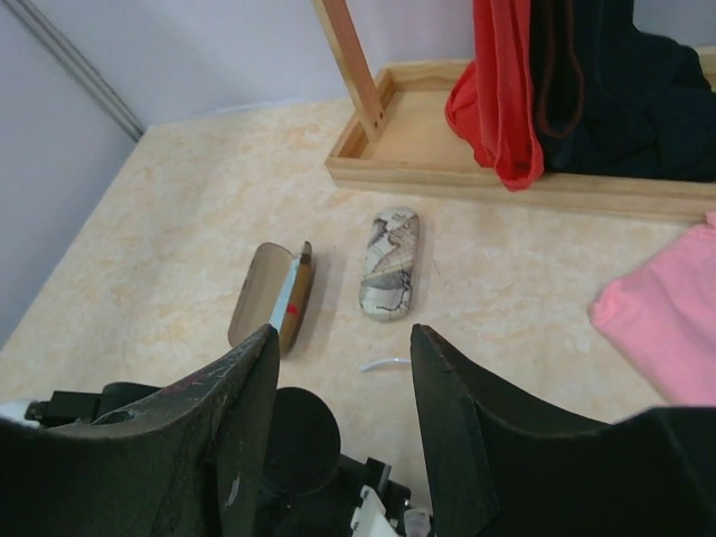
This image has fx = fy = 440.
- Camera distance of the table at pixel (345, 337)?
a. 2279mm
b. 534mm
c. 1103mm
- b
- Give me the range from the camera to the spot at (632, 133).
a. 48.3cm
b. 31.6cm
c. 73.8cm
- a
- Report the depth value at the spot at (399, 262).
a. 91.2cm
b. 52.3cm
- b
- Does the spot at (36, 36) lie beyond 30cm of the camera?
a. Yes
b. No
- a
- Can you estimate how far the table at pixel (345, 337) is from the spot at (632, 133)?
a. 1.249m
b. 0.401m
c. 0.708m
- b
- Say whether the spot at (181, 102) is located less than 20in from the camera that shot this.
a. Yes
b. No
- b
